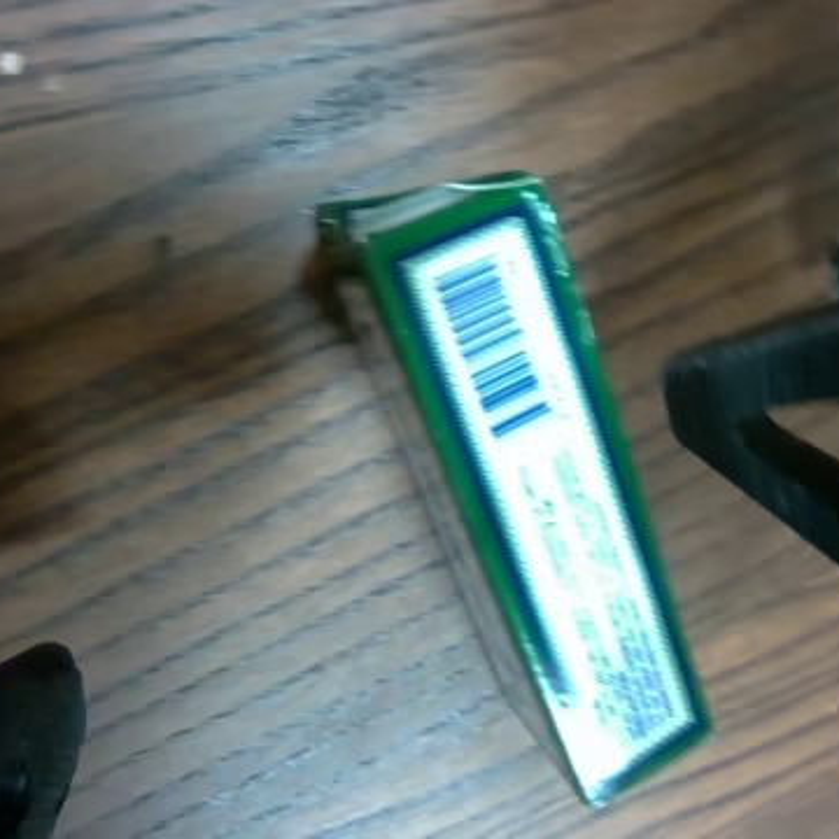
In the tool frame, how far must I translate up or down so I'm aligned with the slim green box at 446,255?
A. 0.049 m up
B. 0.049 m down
A
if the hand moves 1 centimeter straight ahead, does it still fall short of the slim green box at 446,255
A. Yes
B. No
A
